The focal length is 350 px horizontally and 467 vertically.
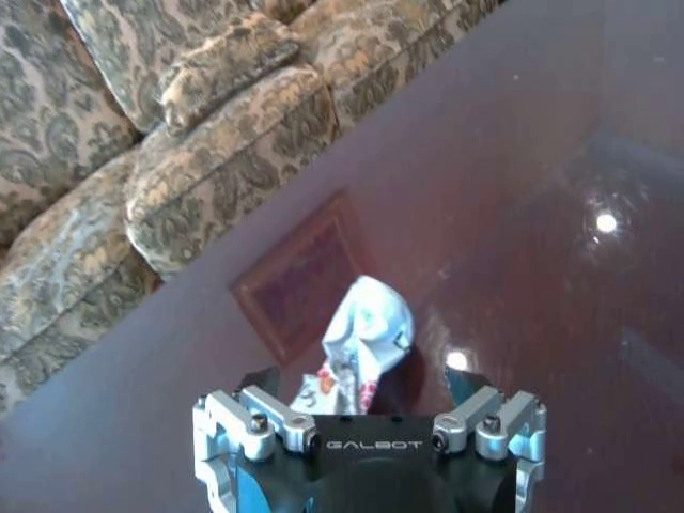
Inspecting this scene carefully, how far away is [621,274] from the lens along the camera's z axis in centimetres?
26.6

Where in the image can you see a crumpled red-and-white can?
[361,348]

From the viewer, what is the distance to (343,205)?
1.517 feet

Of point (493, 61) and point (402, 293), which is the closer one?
point (402, 293)

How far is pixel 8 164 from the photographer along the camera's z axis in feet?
3.70

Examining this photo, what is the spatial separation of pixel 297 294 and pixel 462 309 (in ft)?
0.61

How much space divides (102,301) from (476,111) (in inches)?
34.03

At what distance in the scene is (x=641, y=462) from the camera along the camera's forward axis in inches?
7.90

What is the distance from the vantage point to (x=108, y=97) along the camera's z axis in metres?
1.19

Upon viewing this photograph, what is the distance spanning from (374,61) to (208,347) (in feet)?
2.31

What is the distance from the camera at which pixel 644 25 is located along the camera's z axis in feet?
1.38

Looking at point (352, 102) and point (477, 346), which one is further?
point (352, 102)

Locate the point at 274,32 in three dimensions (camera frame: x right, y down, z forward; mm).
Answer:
(-200, -484, 977)

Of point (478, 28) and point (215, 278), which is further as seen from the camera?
point (478, 28)

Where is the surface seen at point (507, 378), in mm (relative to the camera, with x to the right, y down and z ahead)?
(121, 66, 258)

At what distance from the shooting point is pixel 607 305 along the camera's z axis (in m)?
0.26

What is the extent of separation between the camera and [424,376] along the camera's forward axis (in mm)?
283

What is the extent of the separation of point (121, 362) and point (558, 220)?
53.4cm
